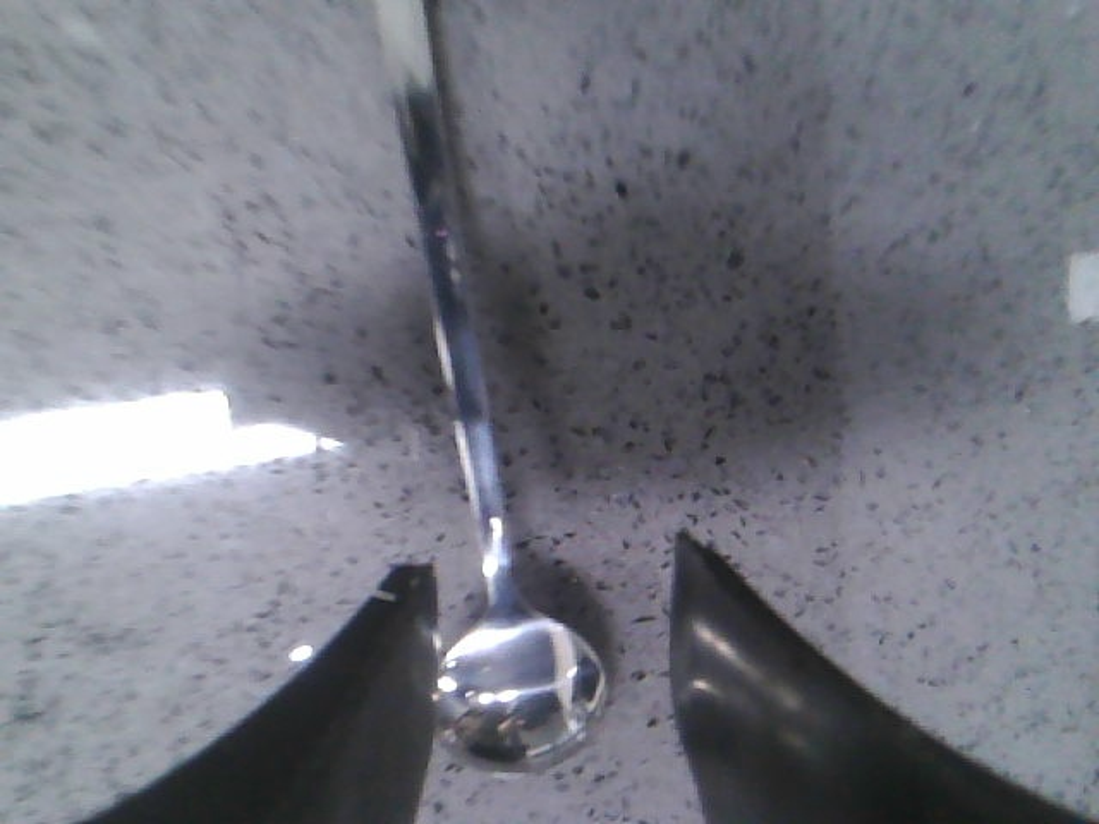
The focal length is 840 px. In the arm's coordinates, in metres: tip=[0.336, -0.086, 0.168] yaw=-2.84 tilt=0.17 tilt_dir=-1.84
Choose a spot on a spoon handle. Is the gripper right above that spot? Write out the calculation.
Spoon handle: pixel (414, 81)
Spot straight below the gripper: (535, 487)
Offset right in the image ≈ -0.019 m
Offset up in the image ≈ 0.079 m
Image right, in the arm's axes = (cos(yaw), sin(yaw)) = (cos(-2.84), sin(-2.84)) = (-0.955, -0.297)
Image up, in the arm's axes = (-sin(yaw), cos(yaw)) = (0.297, -0.955)
Move = offset right × image right + offset up × image up = -0.019 × (-0.955, -0.297) + 0.079 × (0.297, -0.955) = (0.042, -0.070) m
New position = tip + move = (0.336, -0.086) + (0.042, -0.070) = (0.378, -0.156) m
Distance to move = √(0.042² + (-0.070)²) = 0.082 m
Lined up (within 0.02 m)? 0.082 ≥ 0.02, so no
